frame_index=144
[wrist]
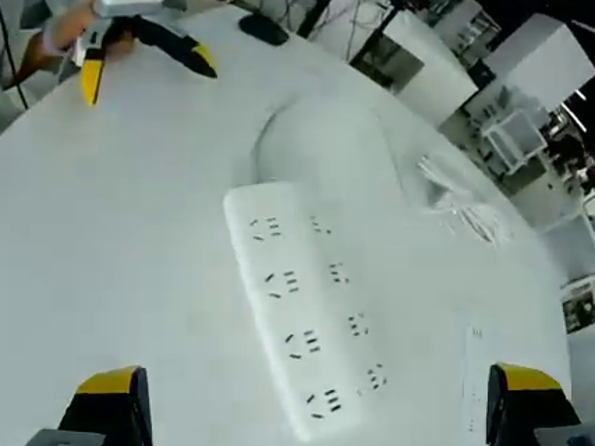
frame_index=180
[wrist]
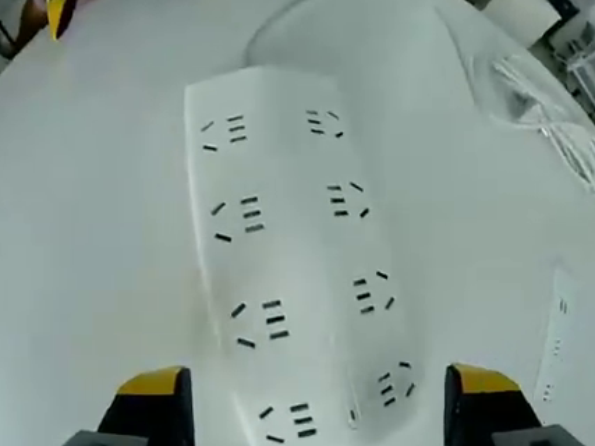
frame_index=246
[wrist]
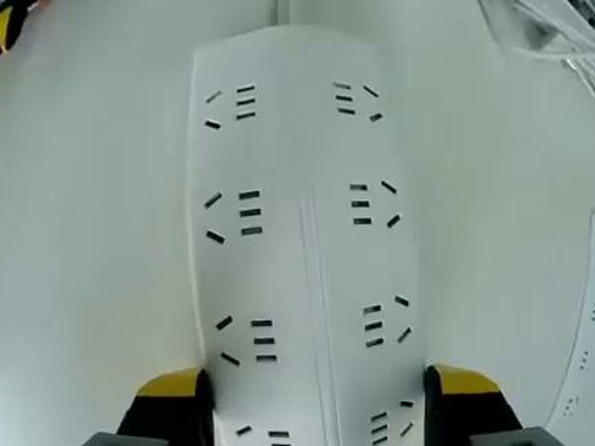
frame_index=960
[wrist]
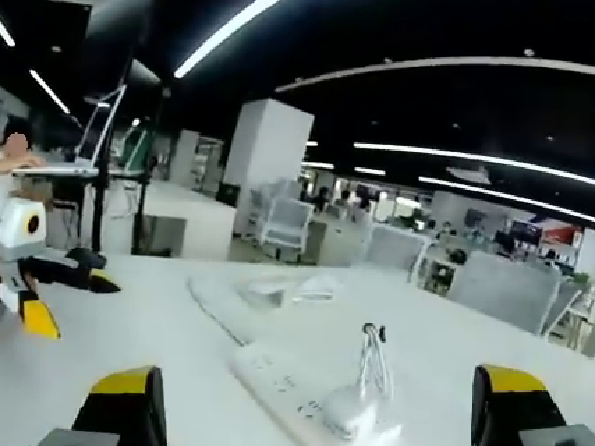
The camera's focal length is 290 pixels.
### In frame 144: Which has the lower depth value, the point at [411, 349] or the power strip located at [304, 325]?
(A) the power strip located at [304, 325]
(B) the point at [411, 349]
(A)

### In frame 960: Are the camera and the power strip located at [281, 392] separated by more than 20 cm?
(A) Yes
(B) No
(A)

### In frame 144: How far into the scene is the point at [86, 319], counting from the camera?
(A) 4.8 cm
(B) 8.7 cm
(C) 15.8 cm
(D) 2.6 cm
(C)

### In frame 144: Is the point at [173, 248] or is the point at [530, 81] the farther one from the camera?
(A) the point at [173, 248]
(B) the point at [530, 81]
(B)

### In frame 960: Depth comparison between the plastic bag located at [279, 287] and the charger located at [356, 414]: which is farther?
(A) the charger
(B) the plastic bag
(B)

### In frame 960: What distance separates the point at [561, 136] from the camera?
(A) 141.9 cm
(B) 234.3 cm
(B)

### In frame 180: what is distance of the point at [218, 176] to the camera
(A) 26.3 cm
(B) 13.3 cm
(B)

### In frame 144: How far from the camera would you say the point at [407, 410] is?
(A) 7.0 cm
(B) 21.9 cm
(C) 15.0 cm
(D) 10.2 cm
(B)

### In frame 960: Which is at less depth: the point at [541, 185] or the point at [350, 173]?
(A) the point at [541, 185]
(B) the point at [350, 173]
(A)

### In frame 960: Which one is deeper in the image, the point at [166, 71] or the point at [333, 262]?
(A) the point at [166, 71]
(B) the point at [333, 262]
(A)

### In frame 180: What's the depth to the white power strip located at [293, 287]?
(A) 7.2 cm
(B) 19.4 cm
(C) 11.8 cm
(C)

